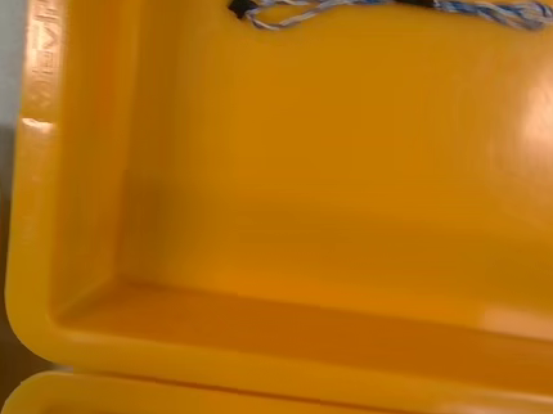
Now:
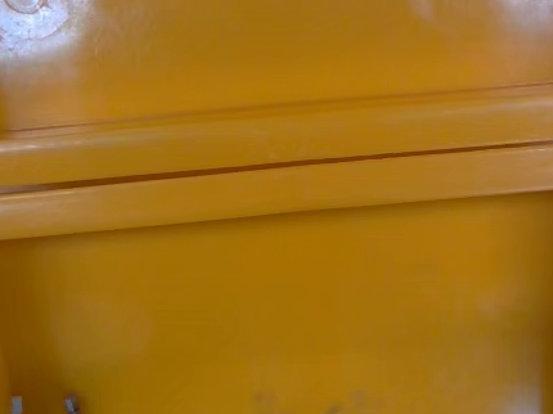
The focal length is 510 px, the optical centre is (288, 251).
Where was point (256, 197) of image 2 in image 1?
out of view
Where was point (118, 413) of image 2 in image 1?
out of view
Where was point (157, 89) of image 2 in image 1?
[304, 284]
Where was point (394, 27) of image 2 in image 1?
[509, 280]
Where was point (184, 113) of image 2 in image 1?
[321, 308]
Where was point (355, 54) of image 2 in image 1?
[473, 294]
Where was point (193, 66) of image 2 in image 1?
[339, 273]
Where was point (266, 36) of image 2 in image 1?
[406, 264]
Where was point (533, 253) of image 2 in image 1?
out of view
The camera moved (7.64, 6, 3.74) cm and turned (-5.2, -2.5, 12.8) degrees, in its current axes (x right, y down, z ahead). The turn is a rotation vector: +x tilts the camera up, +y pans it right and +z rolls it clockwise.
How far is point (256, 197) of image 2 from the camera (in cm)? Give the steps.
Match in image 1: out of view, so can't triangulate
Depth by eye ~ 16.6 cm
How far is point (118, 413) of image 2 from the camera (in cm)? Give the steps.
Match in image 1: out of view, so can't triangulate
Depth by eye ~ 25.6 cm
